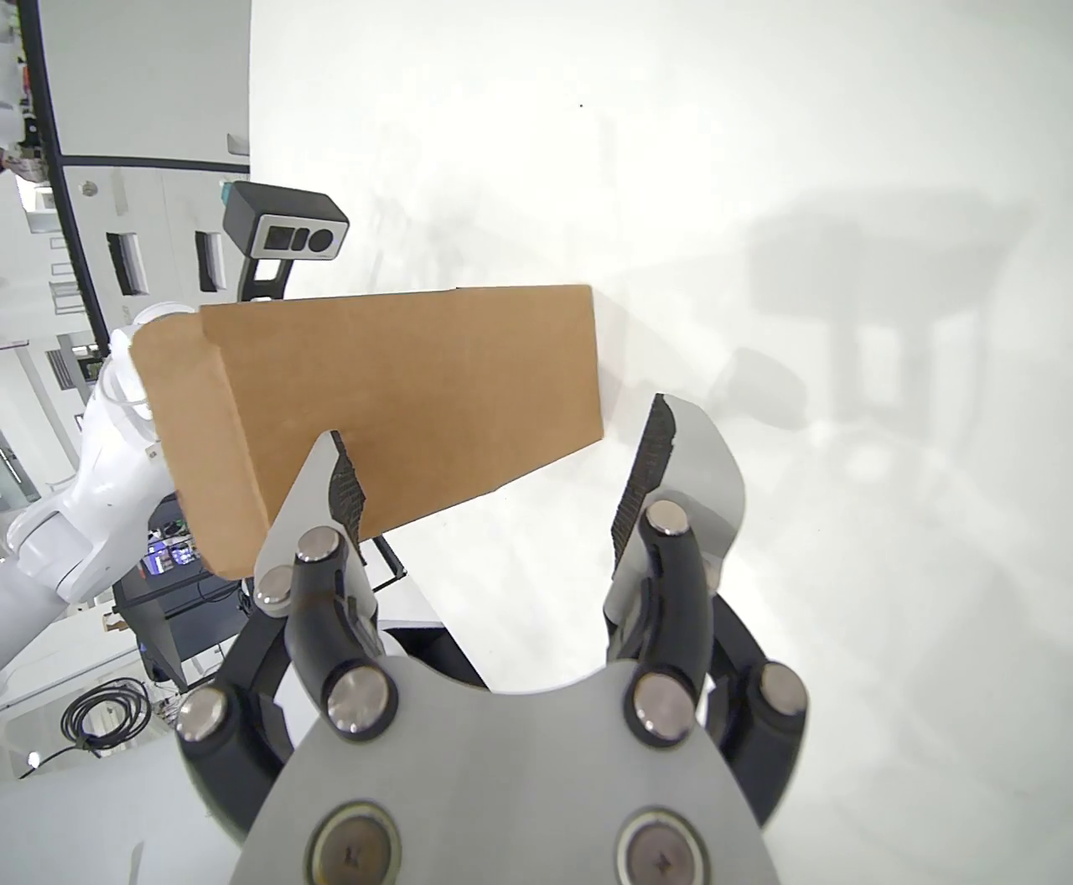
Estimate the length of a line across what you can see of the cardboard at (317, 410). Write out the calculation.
Actual size ≈ 17.5 cm
Opposite edges: (167, 458), (593, 324)
Apparent size = sqrt((593 - 167)^2 + (458 - 324)^2) = 447 px
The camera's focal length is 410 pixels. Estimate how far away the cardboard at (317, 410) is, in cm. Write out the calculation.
Depth = focal length * actual size / apparent size = 410 * 17.5 / 447 = 16.1 cm
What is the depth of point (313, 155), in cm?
36.9
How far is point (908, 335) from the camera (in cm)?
12.3
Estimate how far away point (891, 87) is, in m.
0.108
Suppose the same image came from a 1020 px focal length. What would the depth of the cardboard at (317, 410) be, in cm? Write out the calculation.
Depth = focal length * actual size / apparent size = 1020 * 17.5 / 447 = 39.9 cm
